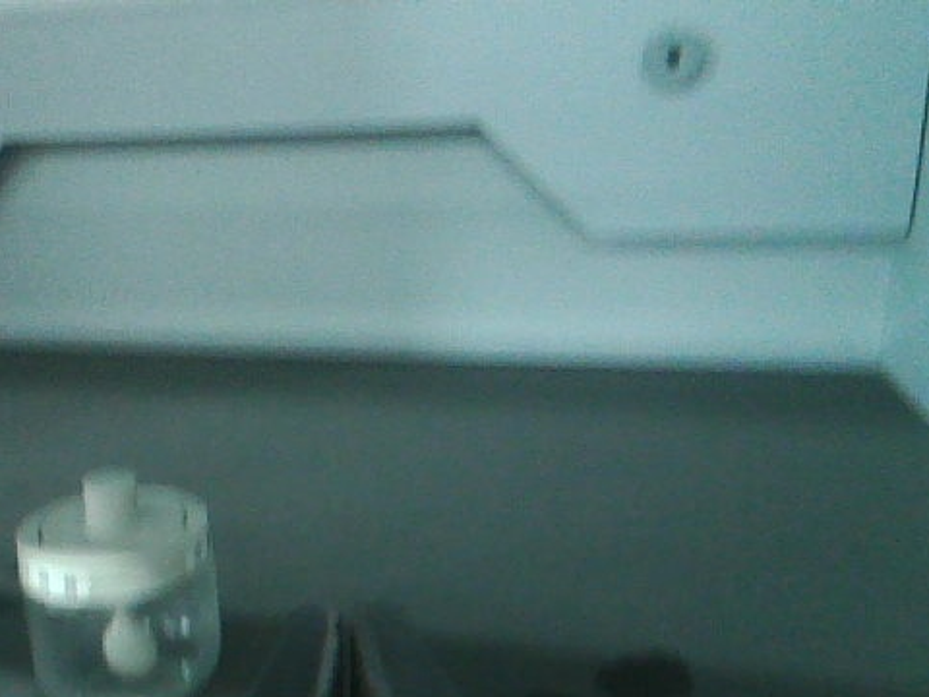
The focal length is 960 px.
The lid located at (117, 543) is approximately 78 millimeters in width.
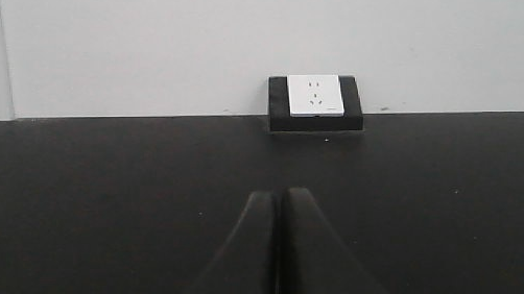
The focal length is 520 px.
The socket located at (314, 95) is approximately 86 millimeters in width.
